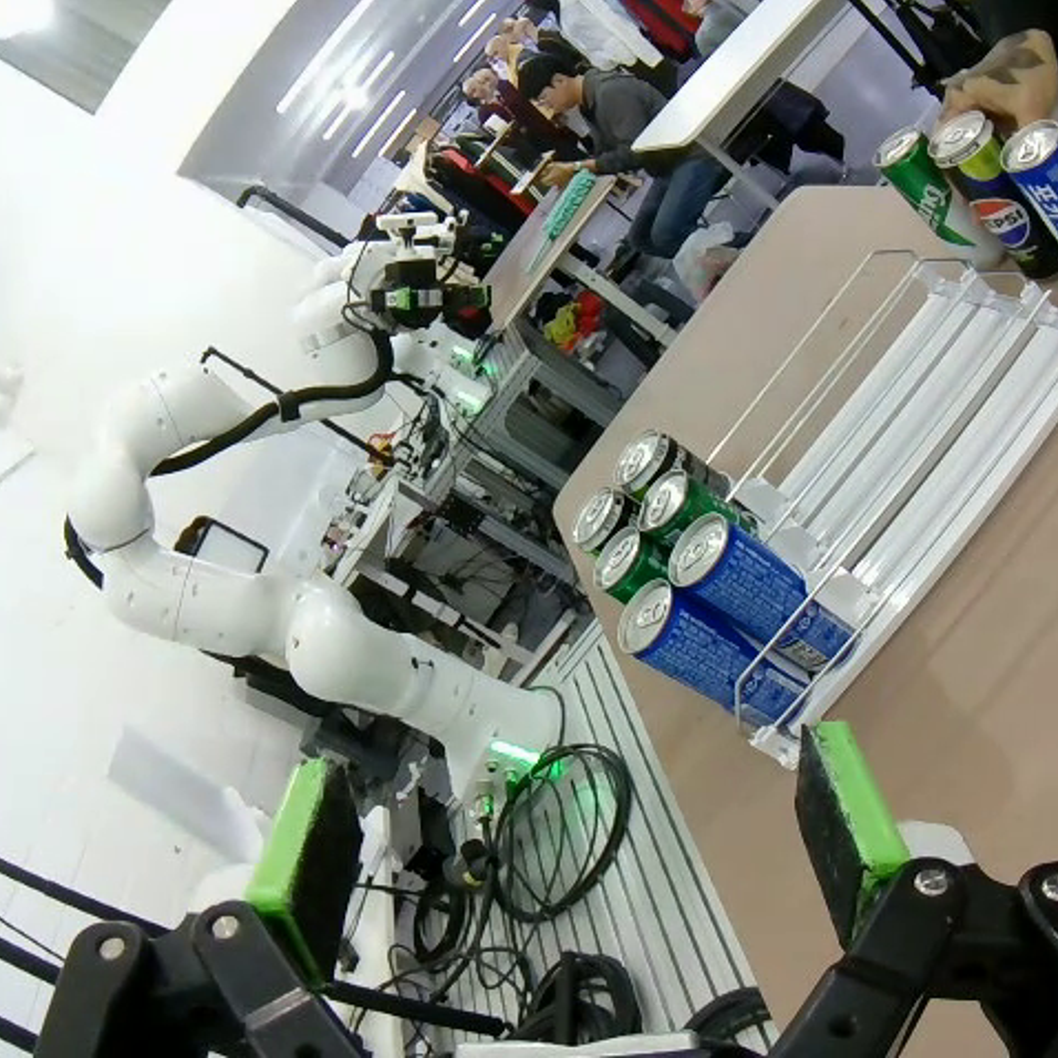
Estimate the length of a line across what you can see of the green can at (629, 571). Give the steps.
Real span ≈ 4.6 cm
Endpoints: (616, 596), (648, 538)
Span in the image = √((648 - 616)² + (596 - 538)²) = 66 px
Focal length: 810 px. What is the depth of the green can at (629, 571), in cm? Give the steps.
Distance = focal length × real span / span in the image = 810 × 4.6 / 66 = 56.5 cm
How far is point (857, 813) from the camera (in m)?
0.112
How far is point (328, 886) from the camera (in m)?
0.112
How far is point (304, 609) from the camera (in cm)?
94.3
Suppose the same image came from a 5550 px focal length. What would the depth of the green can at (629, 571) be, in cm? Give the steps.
Distance = focal length × real span / span in the image = 5550 × 4.6 / 66 = 386.8 cm
